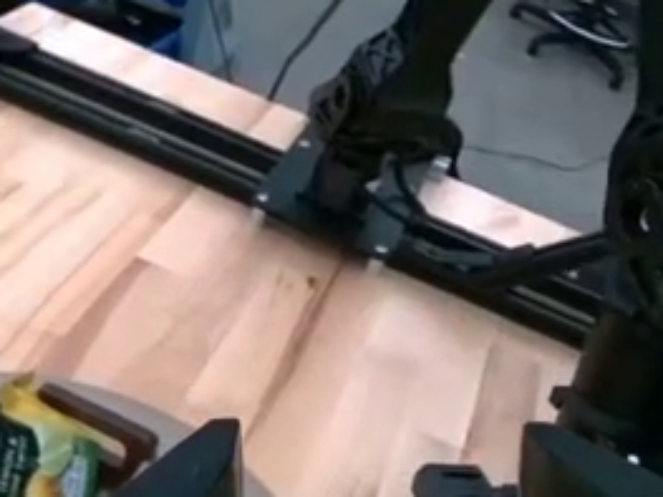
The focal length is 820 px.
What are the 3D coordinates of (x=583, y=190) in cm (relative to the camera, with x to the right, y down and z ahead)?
(87.1, -19.5, 287.6)

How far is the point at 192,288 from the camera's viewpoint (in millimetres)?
613

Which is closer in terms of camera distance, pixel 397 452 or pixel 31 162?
pixel 397 452

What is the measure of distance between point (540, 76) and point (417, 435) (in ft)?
10.635

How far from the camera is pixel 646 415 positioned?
388mm

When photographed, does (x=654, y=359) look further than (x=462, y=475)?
No

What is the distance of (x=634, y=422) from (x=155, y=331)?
32.4 cm

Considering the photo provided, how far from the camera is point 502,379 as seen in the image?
0.635 m

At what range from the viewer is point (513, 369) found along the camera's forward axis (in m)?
0.649

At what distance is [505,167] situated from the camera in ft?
9.322

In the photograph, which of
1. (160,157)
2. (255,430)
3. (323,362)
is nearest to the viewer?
(255,430)

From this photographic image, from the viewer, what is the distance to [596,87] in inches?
143.96

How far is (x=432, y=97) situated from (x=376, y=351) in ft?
0.635

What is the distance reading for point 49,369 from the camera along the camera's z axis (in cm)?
51.5

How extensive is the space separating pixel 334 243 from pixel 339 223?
2.0cm

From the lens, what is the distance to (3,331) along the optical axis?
1.734 ft

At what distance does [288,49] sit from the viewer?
3.081 meters

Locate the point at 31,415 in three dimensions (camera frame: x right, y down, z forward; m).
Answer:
(-0.147, 0.081, 0.389)

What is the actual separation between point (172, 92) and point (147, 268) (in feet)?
0.841

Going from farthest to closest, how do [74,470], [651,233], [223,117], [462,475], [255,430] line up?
[223,117] > [255,430] > [462,475] > [74,470] > [651,233]

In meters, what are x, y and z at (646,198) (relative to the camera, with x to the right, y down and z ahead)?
(0.140, -0.022, 0.371)

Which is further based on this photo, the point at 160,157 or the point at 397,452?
the point at 160,157

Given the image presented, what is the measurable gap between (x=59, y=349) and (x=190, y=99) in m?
0.354
